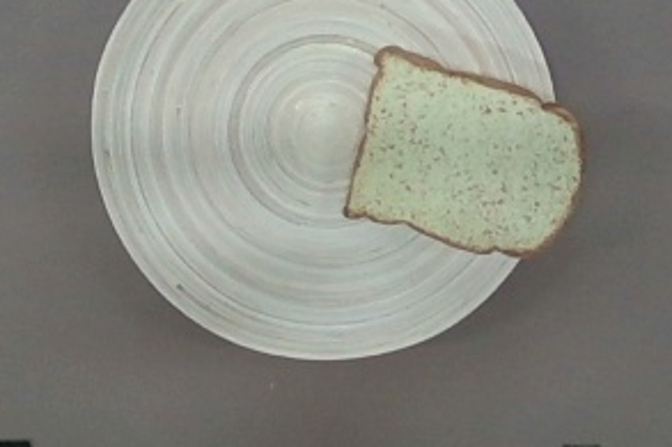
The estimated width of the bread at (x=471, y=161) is 13.8 cm.
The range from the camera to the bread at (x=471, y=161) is 55.8 cm.
